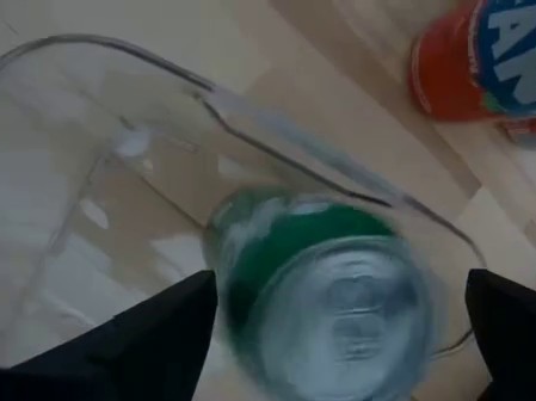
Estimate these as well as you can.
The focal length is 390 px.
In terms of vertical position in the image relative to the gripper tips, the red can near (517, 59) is further up.
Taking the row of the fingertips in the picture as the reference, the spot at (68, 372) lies below it.
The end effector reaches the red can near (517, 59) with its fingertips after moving 0.075 m right, 0.061 m up and 0.069 m forward.
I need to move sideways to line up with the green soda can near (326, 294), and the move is 0.004 m left.
